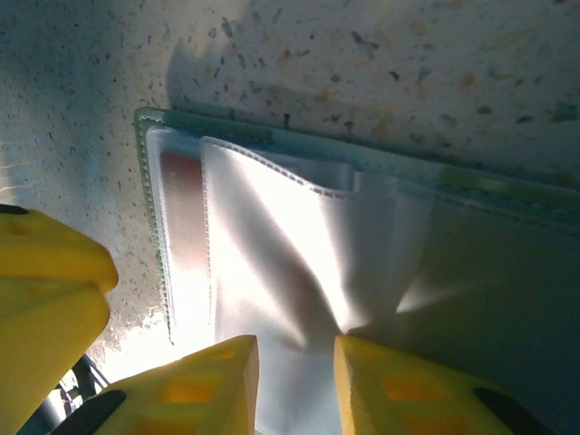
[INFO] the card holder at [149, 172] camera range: 13.4 cm.
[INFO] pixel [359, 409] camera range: 6.2 cm.
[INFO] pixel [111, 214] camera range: 17.4 cm.
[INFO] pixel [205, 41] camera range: 9.8 cm.
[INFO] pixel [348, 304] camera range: 8.5 cm.
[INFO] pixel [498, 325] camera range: 6.8 cm.
